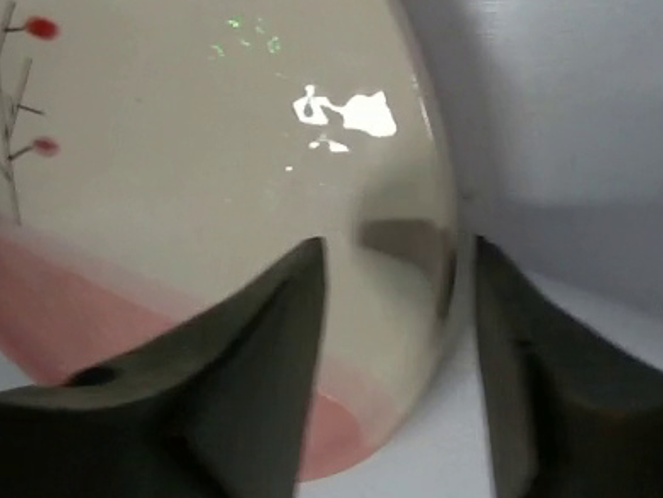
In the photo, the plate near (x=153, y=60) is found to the left of the gripper.
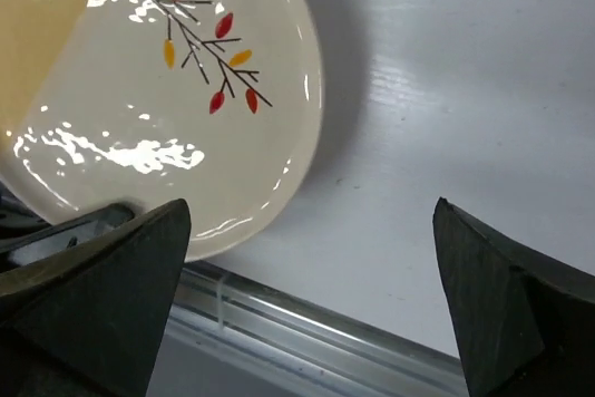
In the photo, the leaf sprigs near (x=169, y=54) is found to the left of the gripper.
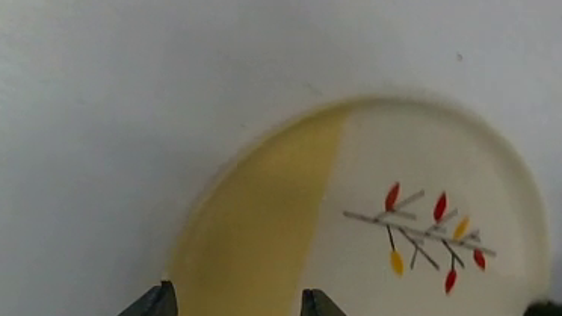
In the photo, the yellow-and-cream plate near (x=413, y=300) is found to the right of the gripper.
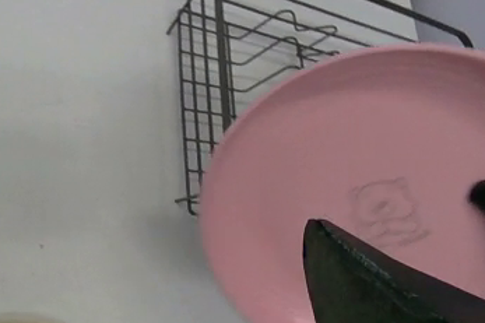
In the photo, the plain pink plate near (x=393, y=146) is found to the right of the gripper.
